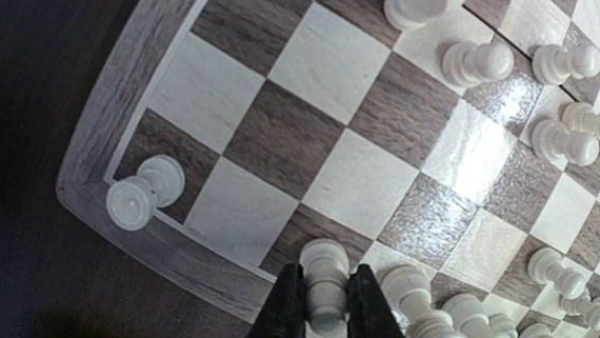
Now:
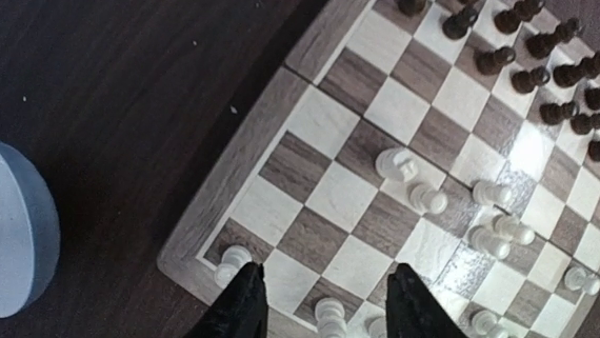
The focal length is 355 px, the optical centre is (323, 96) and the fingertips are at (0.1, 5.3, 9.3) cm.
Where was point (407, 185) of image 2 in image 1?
[437, 44]
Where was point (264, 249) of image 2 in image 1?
[204, 158]
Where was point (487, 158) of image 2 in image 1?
[547, 14]
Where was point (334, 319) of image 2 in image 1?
[329, 275]
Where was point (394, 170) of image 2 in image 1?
out of view
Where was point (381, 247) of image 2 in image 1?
[399, 150]
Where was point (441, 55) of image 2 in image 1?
out of view
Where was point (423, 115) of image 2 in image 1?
out of view
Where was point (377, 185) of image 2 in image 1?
[388, 43]
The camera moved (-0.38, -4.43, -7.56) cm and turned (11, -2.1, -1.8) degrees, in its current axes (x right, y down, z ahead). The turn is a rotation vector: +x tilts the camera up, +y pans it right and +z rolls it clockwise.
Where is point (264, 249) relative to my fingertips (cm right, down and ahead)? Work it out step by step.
Same point in image 1: (204, 158)
Lens distortion: noticeable, but triangulation still works here
With the camera's turn undone = (204, 158) rotated by (-11, 2.1, 1.8) degrees = (209, 227)
Shift in x = 209 - 264 = -55 px
Pixels from centre = 209 - 323 = -114 px
Depth = (focal length * move right - pixels from centre * move ahead) / shift = (355 * (-0.38) - (-114) * (-7.56)) / (-55) = (-134.9 - 861.84) / (-55) = -996.74 / (-55) = 18.1 cm
Right of the camera: about -3.2 cm
Down from the camera: about 8.4 cm
From the fingertips = (right, down, depth) - fingertips = (-3.2, 8.4, 18.1) - (0.1, 5.3, 9.3) = (-3.3, 3.1, 8.8) cm
Between the fingers? no
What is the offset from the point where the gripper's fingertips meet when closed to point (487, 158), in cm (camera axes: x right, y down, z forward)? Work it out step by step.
Same point in image 1: (547, 14)
Lens distortion: too large to triangulate
Estimated depth: about 19.9 cm
Right of the camera: about 10.0 cm
Down from the camera: about 3.8 cm
From the fingertips = (right, down, depth) - fingertips = (10.0, 3.8, 19.9) - (0.1, 5.3, 9.3) = (9.9, -1.5, 10.6) cm
Between the fingers? no
